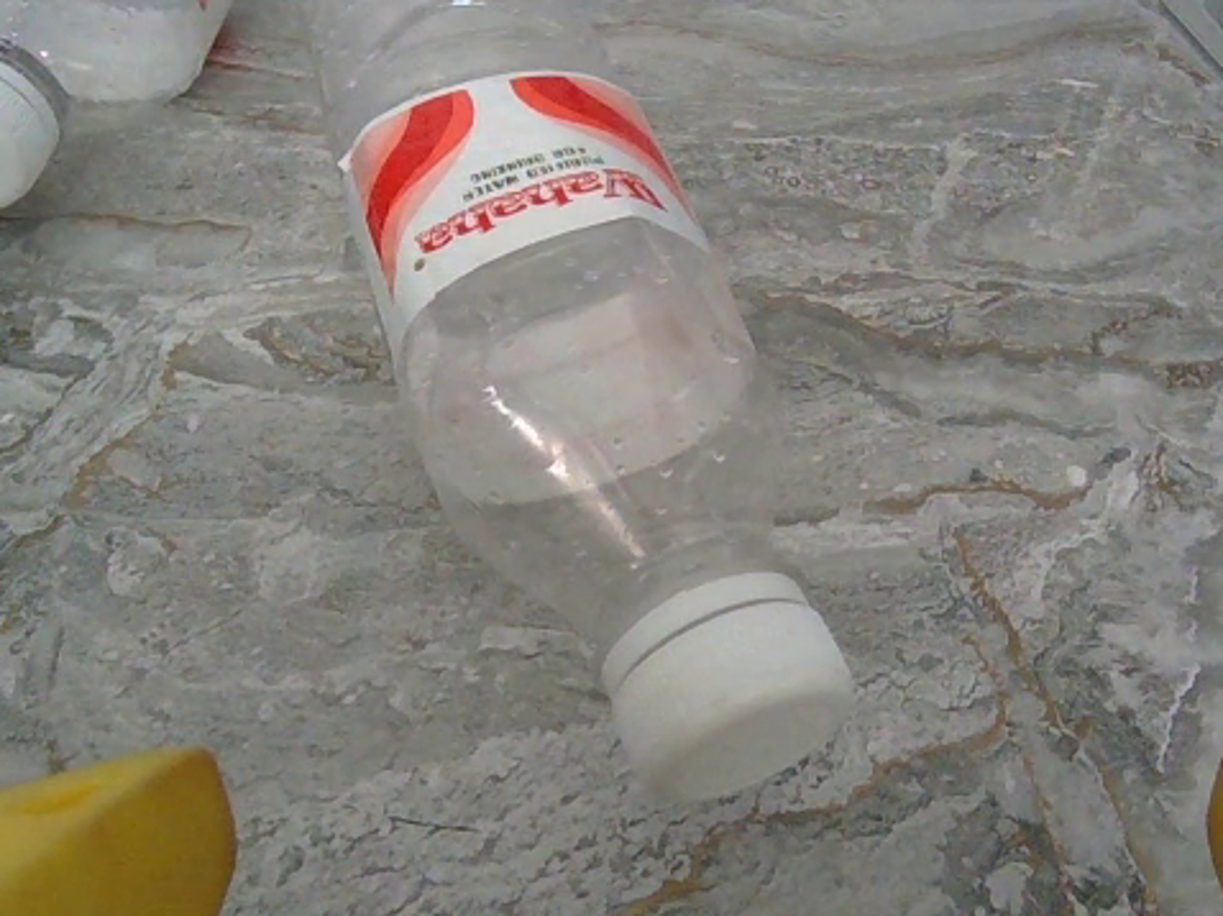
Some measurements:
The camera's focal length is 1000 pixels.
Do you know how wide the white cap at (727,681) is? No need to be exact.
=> 3 centimeters
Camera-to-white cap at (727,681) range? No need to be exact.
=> 13 centimeters
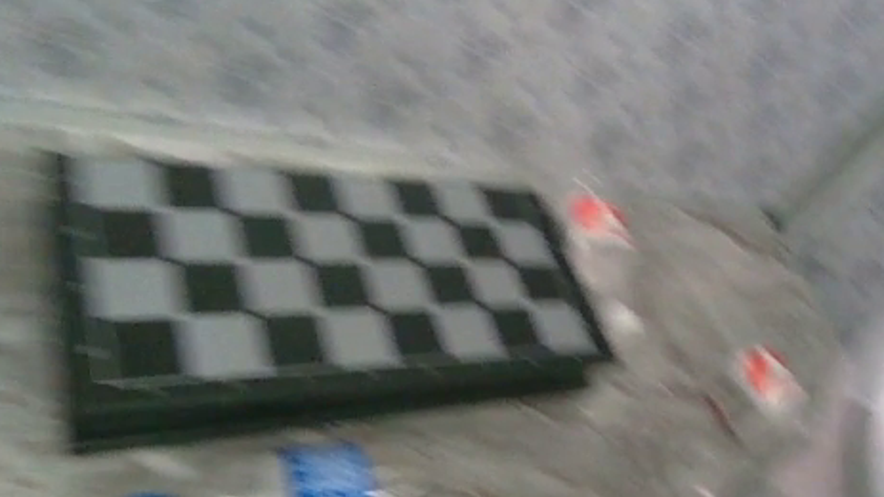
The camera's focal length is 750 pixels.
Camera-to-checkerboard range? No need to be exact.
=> 44 centimeters
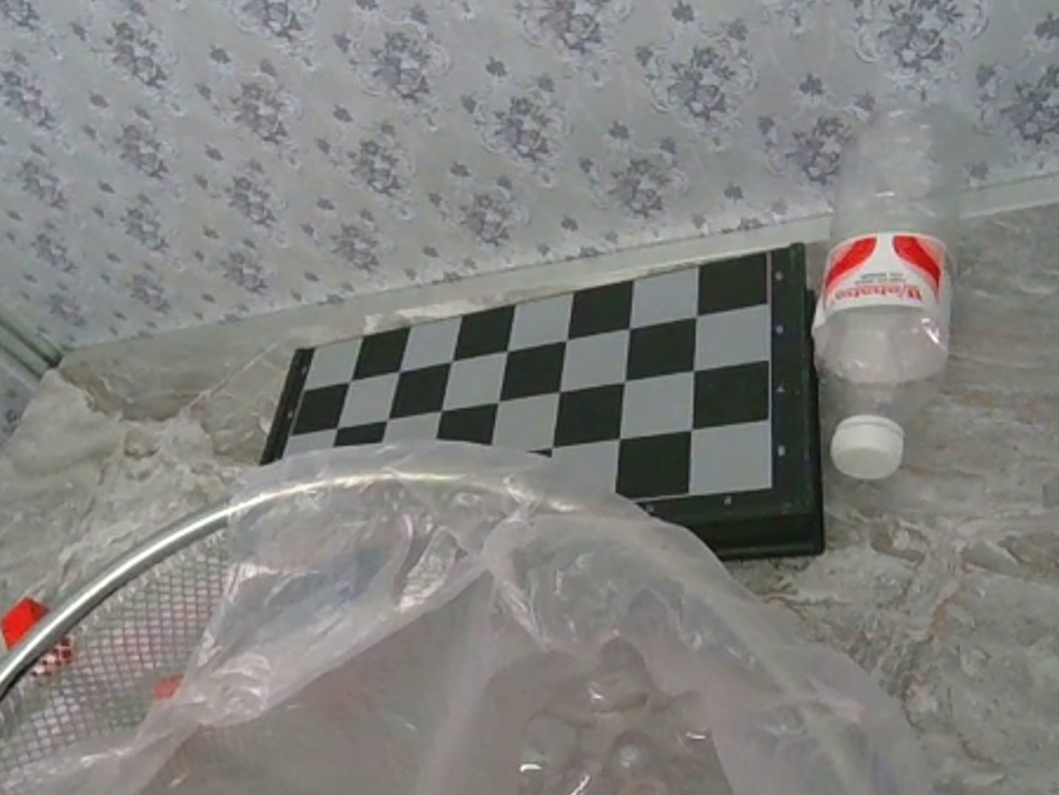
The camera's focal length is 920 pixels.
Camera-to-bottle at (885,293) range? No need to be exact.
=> 45 centimeters
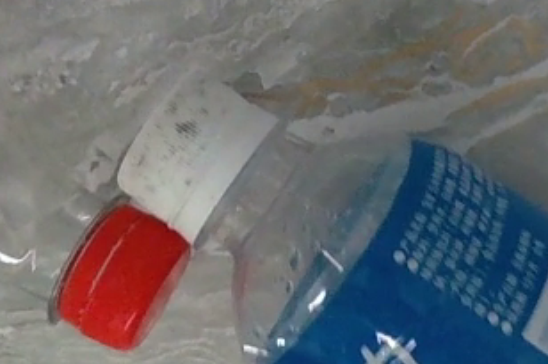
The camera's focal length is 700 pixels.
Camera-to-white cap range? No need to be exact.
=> 13 centimeters
